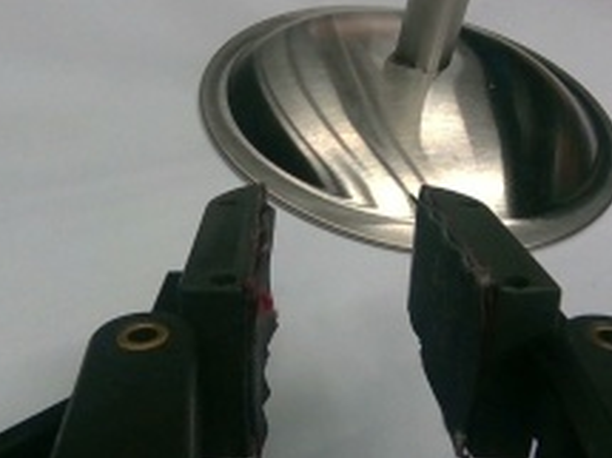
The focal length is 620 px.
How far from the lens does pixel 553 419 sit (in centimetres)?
6.9

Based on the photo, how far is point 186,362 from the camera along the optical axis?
0.220 ft

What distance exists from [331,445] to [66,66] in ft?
0.539

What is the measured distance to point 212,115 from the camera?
20.1 centimetres

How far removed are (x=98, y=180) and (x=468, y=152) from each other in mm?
115

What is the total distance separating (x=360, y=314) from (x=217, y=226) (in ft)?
0.239

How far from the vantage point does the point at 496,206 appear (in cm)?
18.5

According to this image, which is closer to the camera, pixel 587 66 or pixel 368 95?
pixel 368 95

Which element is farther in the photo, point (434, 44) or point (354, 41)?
point (354, 41)

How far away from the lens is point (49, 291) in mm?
149

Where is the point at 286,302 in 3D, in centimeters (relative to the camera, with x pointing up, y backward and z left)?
(-1.8, -15.5, 0.5)

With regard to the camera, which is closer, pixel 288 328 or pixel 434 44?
pixel 288 328

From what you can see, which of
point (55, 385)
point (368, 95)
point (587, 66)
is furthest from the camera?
point (587, 66)

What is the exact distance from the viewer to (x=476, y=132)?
205 mm

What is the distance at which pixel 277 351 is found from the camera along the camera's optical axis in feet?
0.475

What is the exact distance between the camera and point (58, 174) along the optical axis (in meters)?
0.178

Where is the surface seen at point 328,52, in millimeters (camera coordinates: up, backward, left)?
(65, -227, -8)

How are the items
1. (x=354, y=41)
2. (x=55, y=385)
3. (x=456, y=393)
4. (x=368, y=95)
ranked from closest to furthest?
(x=456, y=393) < (x=55, y=385) < (x=368, y=95) < (x=354, y=41)

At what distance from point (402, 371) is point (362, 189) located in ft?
0.192

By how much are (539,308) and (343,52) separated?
0.171 m

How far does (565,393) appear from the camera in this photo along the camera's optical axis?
67mm

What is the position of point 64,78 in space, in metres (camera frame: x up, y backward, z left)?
(0.053, -0.213, 0.085)
